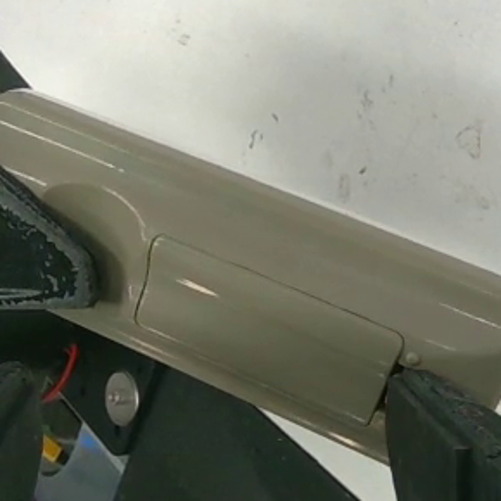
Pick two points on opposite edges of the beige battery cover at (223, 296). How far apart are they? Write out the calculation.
Actual size ~ 4.4 cm
Endpoints: (192, 375), (267, 187)
Size in pixels = sqrt((267 - 192)**2 + (375 - 187)**2) = 202 px
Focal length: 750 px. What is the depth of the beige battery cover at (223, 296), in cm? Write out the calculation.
Distance from the camera = focal length * actual size / size in pixels = 750 * 4.4 / 202 = 16.3 cm
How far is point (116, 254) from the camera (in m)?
0.16
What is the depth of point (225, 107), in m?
0.38
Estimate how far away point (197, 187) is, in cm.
15.7
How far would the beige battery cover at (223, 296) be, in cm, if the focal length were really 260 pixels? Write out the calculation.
Distance from the camera = focal length * actual size / size in pixels = 260 * 4.4 / 202 = 5.7 cm
